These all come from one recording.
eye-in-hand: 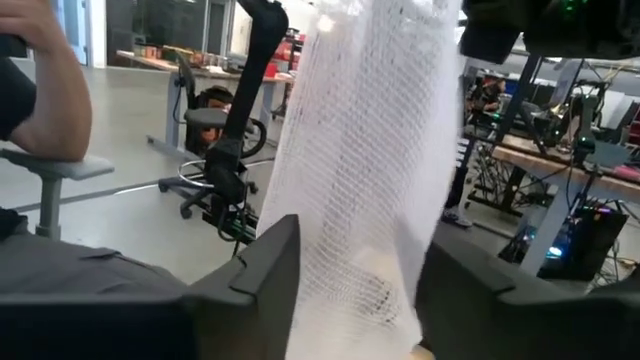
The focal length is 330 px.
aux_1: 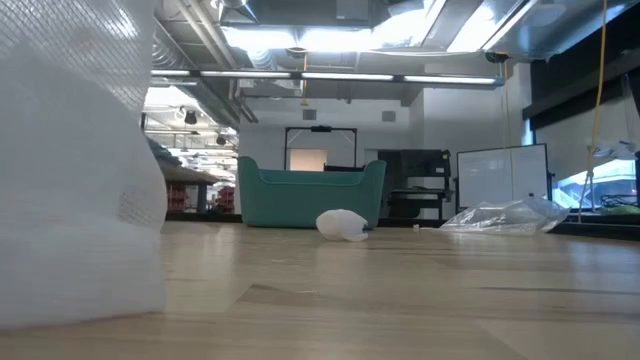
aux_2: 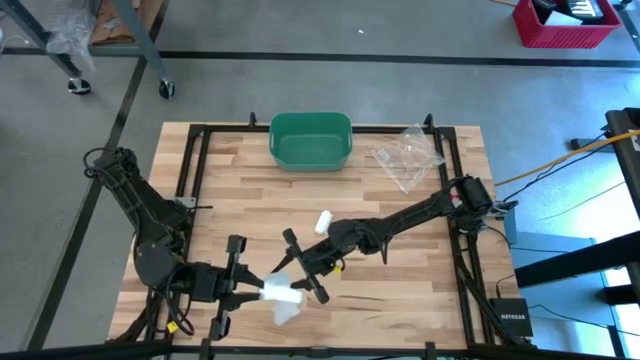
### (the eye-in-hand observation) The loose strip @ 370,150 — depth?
around 0.099 m

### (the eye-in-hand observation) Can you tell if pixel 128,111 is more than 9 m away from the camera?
no

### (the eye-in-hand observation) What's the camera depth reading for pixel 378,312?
around 0.111 m

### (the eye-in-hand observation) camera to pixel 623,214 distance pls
around 2.002 m

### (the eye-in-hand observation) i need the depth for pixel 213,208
around 0.616 m

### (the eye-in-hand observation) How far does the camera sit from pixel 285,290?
around 0.085 m

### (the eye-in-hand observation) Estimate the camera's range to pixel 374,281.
around 0.110 m

